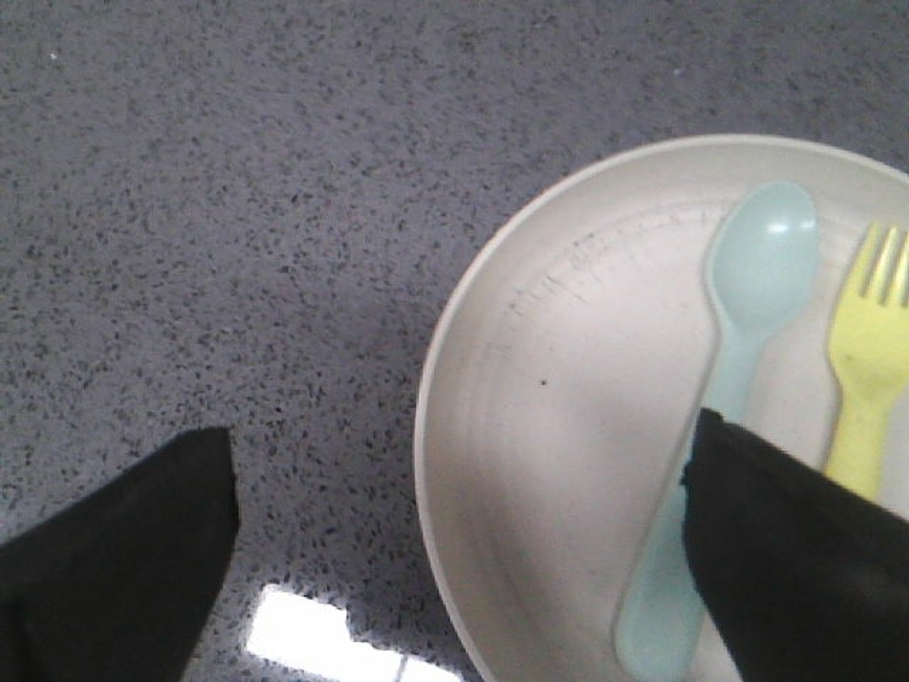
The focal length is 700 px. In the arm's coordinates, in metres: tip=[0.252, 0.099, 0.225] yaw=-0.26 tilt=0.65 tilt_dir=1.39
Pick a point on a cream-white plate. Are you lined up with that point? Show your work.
Cream-white plate: pixel (568, 428)
Where the gripper would land, going straight down: (462, 516)
Gap right in the image ≈ 0.035 m
Gap up in the image ≈ 0.029 m
Image right, in the arm's axes = (cos(yaw), sin(yaw)) = (cos(-0.26), sin(-0.26)) = (0.966, -0.257)
Image up, in the arm's axes = (-sin(yaw), cos(yaw)) = (0.257, 0.966)
Move = gap right · image right + gap up · image up = 0.035 · (0.966, -0.257) + 0.029 · (0.257, 0.966) = (0.041, 0.019) m
New position = tip + move = (0.252, 0.099) + (0.041, 0.019) = (0.293, 0.118) m
Length of the move = √(0.041² + 0.019²) = 0.045 m
Lined up (within 0.02 m)? 0.045 ≥ 0.02, so no
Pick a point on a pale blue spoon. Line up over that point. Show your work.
Pale blue spoon: pixel (739, 370)
Where the gripper would land, going straight down: (462, 516)
Gap right in the image ≈ 0.088 m
Gap up in the image ≈ 0.047 m
Image right, in the arm's axes = (cos(yaw), sin(yaw)) = (cos(-0.26), sin(-0.26)) = (0.966, -0.257)
Image up, in the arm's axes = (-sin(yaw), cos(yaw)) = (0.257, 0.966)
Move = gap right · image right + gap up · image up = 0.088 · (0.966, -0.257) + 0.047 · (0.257, 0.966) = (0.097, 0.023) m
New position = tip + move = (0.252, 0.099) + (0.097, 0.023) = (0.349, 0.122) m
Length of the move = √(0.097² + 0.023²) = 0.100 m
Lined up before moving (within 0.02 m)? 0.100 ≥ 0.02, so no
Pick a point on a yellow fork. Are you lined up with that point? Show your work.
Yellow fork: pixel (867, 357)
Where the gripper would land, going straight down: (462, 516)
Gap right in the image ≈ 0.128 m
Gap up in the image ≈ 0.053 m
Image right, in the arm's axes = (cos(yaw), sin(yaw)) = (cos(-0.26), sin(-0.26)) = (0.966, -0.257)
Image up, in the arm's axes = (-sin(yaw), cos(yaw)) = (0.257, 0.966)
Move = gap right · image right + gap up · image up = 0.128 · (0.966, -0.257) + 0.053 · (0.257, 0.966) = (0.137, 0.018) m
New position = tip + move = (0.252, 0.099) + (0.137, 0.018) = (0.389, 0.117) m
Length of the move = √(0.137² + 0.018²) = 0.138 m
Lined up (within 0.02 m)? 0.138 ≥ 0.02, so no
